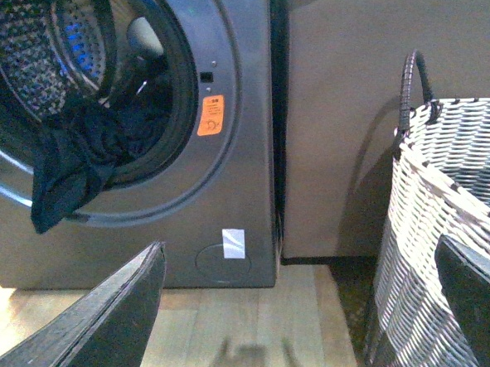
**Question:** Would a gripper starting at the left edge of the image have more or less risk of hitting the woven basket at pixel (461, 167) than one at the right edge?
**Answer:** less

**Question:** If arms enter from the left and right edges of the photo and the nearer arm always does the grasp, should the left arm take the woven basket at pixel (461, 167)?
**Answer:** no

